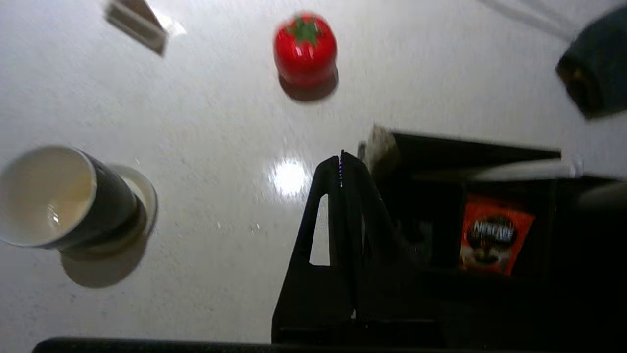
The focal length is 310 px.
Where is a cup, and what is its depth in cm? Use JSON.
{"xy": [68, 200], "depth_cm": 32.4}
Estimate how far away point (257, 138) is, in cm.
38.5
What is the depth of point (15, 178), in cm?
27.8
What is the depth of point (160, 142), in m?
0.385
